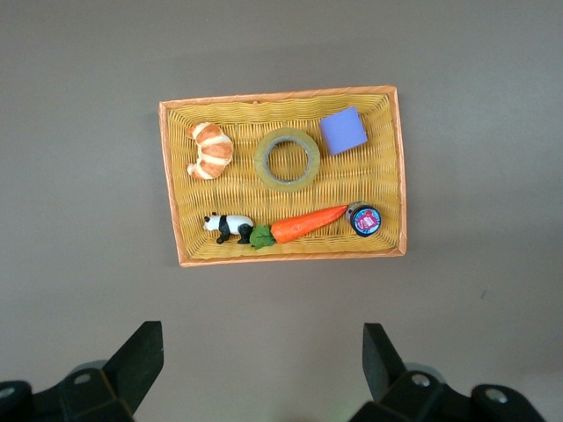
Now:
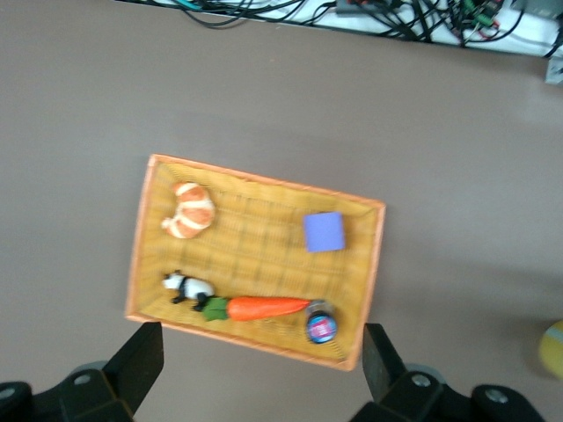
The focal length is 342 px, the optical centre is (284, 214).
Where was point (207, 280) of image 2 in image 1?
[243, 213]
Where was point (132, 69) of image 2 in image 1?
[112, 30]
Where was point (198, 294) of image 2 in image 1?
[240, 227]
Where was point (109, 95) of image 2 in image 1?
[98, 62]
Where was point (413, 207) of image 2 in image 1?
[422, 88]
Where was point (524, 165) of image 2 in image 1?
[525, 13]
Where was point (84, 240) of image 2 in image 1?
[118, 210]
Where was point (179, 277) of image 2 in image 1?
[217, 217]
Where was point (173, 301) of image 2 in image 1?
[218, 241]
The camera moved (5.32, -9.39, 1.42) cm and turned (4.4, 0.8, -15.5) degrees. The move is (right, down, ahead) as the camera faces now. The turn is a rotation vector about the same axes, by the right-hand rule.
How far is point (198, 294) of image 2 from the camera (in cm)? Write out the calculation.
Same point in image 1: (240, 227)
Lens distortion: small
Without the rotation = (240, 227) rotated by (-4.4, -0.8, 15.5) degrees = (230, 240)
Disparity in y = 240 − 294 = -54 px
Pixels from centre = 240 − 214 = 26 px
Depth = (focal length × move down − pixels from centre × move ahead) ÷ disparity = (342 × (-9.39) − 26 × 1.42) ÷ (-54) = (-3211.38 − 36.92) ÷ (-54) = -3248.3 ÷ (-54) = 60.2 cm
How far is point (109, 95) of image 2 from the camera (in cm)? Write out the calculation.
Same point in image 1: (98, 62)
Lens distortion: small
Without the rotation = (98, 62) rotated by (-4.4, -0.8, 15.5) degrees = (141, 48)
Disparity in y = 48 − 95 = -47 px
Pixels from centre = 48 − 214 = -166 px
Depth = (focal length × move down − pixels from centre × move ahead) ÷ disparity = (342 × (-9.39) − (-166) × 1.42) ÷ (-47) = (-3211.38 − (-235.72)) ÷ (-47) = -2975.66 ÷ (-47) = 63.3 cm
